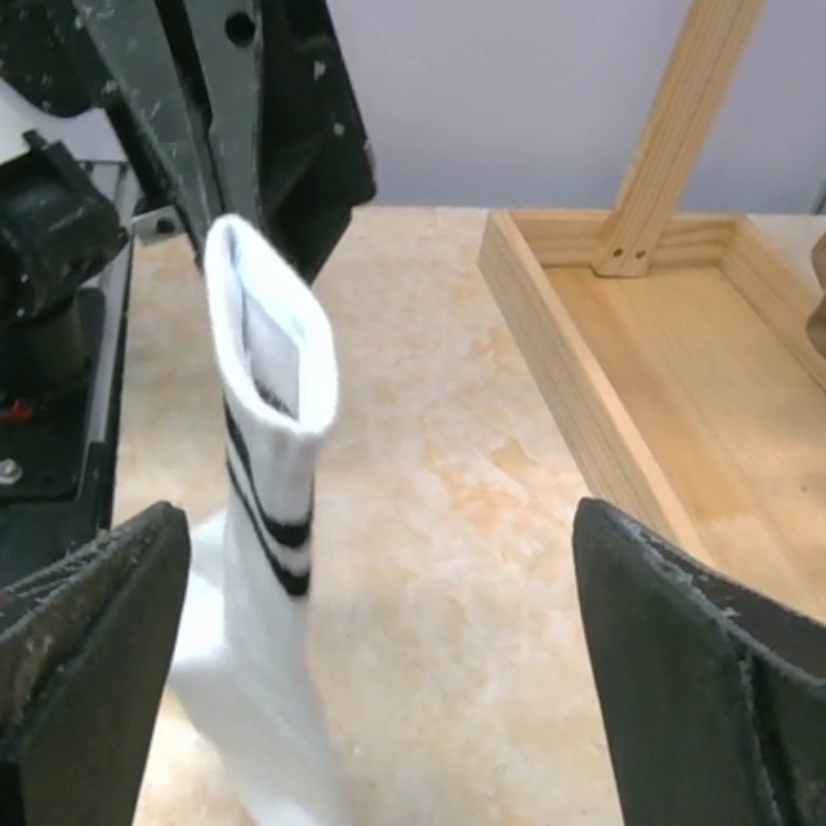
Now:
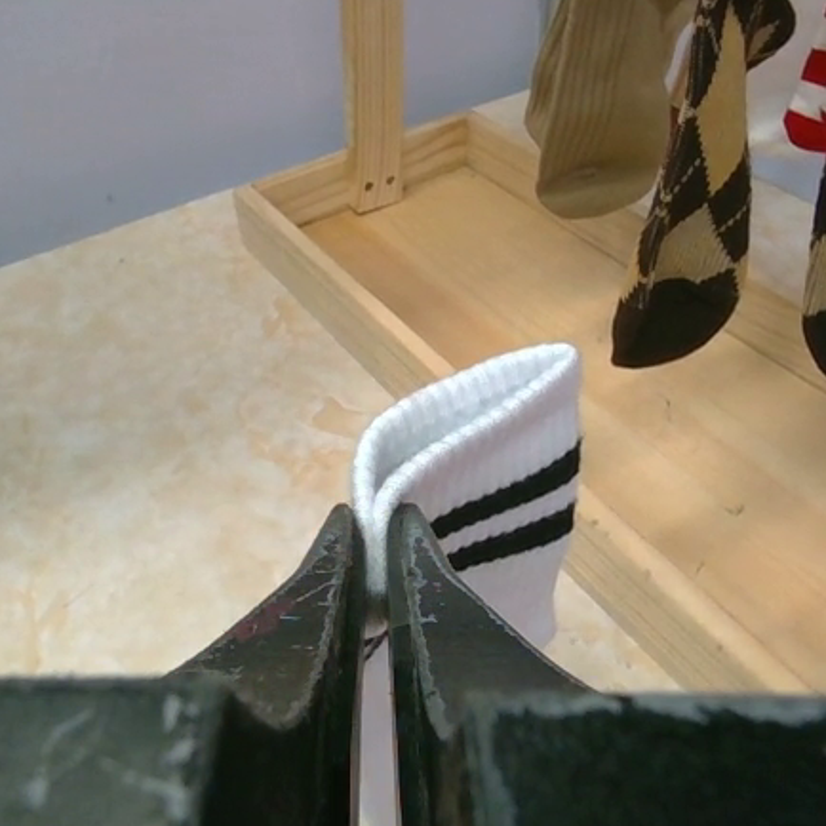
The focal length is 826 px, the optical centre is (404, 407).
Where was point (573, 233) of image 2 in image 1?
[809, 372]
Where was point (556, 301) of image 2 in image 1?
[770, 433]
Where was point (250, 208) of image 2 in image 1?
[500, 233]
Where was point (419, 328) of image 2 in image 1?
[629, 406]
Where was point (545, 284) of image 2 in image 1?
[763, 412]
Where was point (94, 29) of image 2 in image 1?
[420, 22]
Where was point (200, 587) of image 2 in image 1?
[334, 569]
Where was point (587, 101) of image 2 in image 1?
out of view
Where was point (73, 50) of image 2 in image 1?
[393, 34]
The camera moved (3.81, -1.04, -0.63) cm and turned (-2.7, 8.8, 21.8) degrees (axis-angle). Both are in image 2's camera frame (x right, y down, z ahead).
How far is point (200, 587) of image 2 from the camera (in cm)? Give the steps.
Same point in image 1: (334, 569)
Lens distortion: small
Corrected for the turn = (334, 569) rotated by (2.7, -8.8, -21.8) degrees = (267, 571)
Disparity in x = 267 - 200 = 67 px
Pixels from centre = 267 - 404 = -137 px
Depth = (focal length · move right - pixels from centre · move ahead) / disparity = (826 · 3.81 - (-137) · (-0.63)) / 67 = (3147.06 - 86.31) / 67 = 3060.75 / 67 = 45.7 cm
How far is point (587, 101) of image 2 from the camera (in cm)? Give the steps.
Same point in image 1: out of view, so can't triangulate
Estimated depth ≈ 43.8 cm
